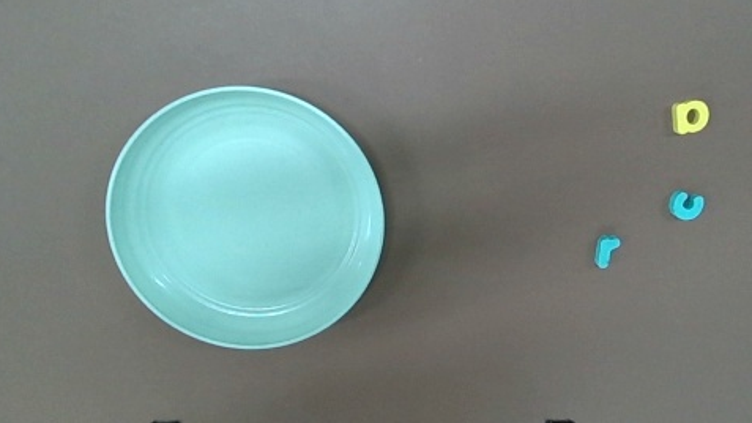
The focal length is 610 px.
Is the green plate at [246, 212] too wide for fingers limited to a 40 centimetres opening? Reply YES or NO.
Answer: NO.
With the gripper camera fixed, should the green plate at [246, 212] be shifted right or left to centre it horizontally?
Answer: Right.
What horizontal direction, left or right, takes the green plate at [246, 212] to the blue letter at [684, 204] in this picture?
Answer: Right.
